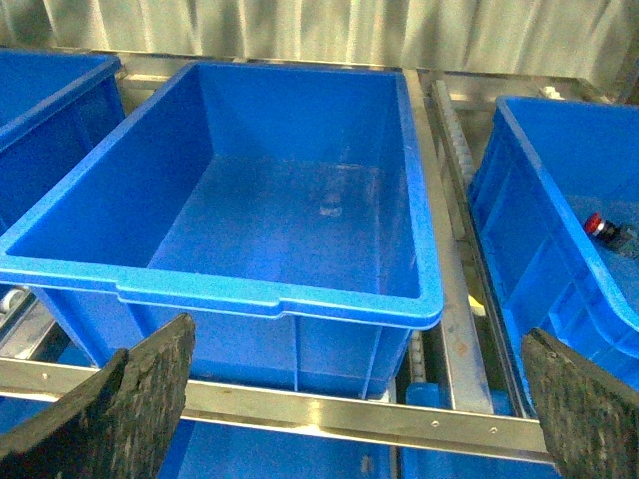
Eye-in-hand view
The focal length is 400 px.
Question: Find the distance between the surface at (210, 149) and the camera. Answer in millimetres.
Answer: 753 mm.

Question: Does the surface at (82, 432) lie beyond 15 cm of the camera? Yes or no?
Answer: No.

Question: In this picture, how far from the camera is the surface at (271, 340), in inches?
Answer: 13.7 in.

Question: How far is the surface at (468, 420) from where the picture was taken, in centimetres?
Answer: 36.6 cm.

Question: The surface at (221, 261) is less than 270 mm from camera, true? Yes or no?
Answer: No.

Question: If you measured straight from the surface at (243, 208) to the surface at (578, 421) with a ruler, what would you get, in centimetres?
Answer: 60.3 cm.

